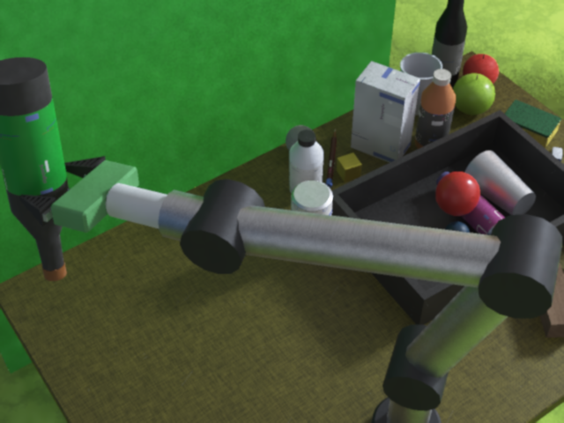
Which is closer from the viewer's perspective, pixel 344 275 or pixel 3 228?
pixel 344 275

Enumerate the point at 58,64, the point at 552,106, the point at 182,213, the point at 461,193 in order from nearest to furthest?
1. the point at 182,213
2. the point at 461,193
3. the point at 58,64
4. the point at 552,106

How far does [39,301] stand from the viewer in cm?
142.5

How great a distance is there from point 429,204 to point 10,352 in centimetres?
103.4

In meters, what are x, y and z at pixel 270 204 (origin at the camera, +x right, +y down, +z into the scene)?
(-0.021, -0.013, 1.561)

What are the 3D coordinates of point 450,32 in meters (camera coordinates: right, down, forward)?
(0.316, -0.335, 1.648)

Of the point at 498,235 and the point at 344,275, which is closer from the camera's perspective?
the point at 498,235

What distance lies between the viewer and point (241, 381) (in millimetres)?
1327

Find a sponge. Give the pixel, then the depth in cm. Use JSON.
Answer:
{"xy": [534, 122], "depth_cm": 164.9}

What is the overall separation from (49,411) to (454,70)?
115.4cm

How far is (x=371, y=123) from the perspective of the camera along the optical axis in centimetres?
158.1

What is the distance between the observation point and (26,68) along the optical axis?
1032 mm

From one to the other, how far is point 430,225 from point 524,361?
11.59 inches

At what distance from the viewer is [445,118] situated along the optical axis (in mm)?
1576

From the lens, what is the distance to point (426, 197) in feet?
5.134

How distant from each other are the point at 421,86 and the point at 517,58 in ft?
4.144

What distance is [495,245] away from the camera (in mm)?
913

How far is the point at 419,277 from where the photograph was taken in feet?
3.092
